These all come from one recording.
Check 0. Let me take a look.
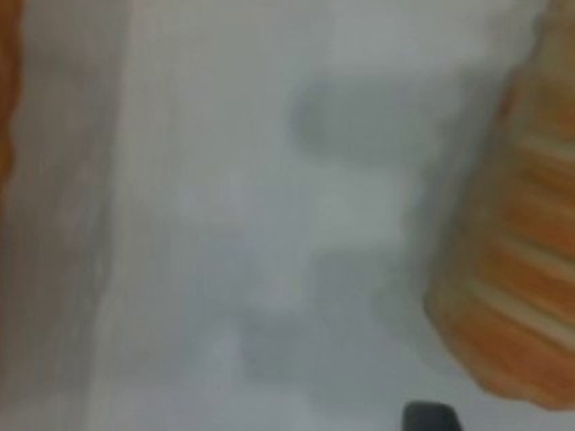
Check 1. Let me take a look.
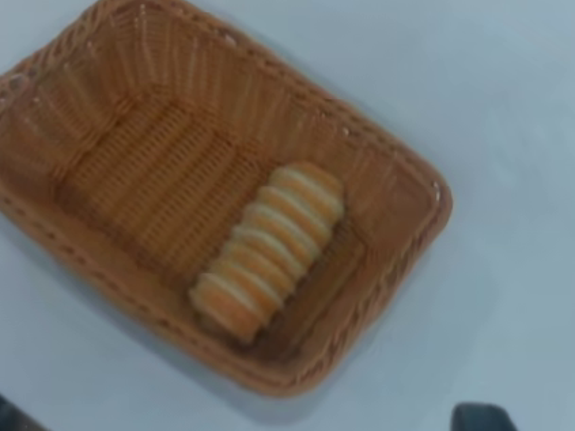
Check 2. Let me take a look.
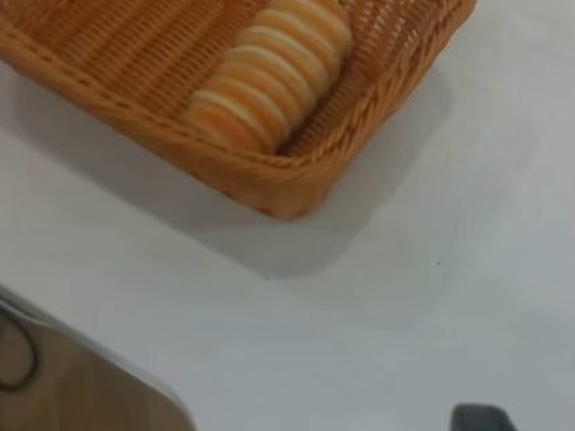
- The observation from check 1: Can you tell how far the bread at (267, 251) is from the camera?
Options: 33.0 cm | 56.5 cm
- 56.5 cm
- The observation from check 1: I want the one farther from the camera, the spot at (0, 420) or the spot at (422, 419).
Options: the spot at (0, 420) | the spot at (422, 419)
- the spot at (0, 420)
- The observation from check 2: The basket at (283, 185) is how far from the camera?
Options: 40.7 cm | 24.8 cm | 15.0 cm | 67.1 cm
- 40.7 cm
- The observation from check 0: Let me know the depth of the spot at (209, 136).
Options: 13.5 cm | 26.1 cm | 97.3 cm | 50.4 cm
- 26.1 cm
